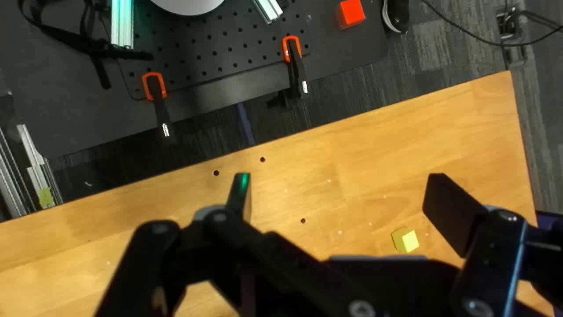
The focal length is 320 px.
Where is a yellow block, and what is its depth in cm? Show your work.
Location: (405, 241)
Endpoints: (394, 244), (416, 236)
Size in the image = sqrt((416 - 394)^2 + (244 - 236)^2) = 23 px
True size: about 4.7 cm
Distance from the camera = focal length * true size / size in the image = 320 * 4.7 / 23 = 65.4 cm
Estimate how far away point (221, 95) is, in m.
0.54
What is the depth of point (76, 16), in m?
0.48
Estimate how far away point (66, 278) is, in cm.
49.0
